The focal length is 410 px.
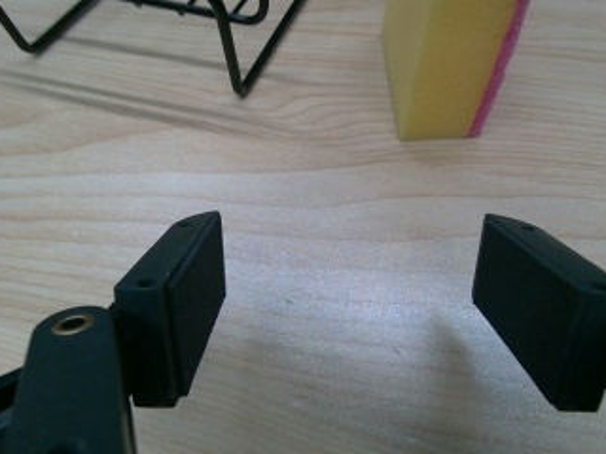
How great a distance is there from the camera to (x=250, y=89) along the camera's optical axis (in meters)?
0.172

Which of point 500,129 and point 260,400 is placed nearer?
point 260,400

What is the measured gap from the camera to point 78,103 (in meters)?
0.174

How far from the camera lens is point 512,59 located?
0.173m

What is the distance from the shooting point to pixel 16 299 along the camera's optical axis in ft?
0.418

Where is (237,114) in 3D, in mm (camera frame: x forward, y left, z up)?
(165, 26, 45)

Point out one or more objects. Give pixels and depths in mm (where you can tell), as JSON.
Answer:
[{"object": "wire basket", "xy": [228, 36]}, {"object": "yellow sponge", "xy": [451, 61], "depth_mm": 121}]

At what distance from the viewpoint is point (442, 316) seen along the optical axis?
0.116m

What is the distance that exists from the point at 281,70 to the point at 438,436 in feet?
0.485

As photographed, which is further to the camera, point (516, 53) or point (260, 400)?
point (516, 53)

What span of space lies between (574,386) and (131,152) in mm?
153

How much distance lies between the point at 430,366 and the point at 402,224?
0.045m

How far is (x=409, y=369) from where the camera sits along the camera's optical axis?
0.358 feet

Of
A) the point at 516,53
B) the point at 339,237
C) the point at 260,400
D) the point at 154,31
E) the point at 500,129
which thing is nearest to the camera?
the point at 260,400

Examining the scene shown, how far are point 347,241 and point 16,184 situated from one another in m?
0.122

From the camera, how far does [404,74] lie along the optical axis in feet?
0.459

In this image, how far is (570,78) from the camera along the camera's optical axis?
6.48 inches

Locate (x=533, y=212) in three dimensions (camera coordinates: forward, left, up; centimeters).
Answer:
(13.2, -7.6, 0.5)
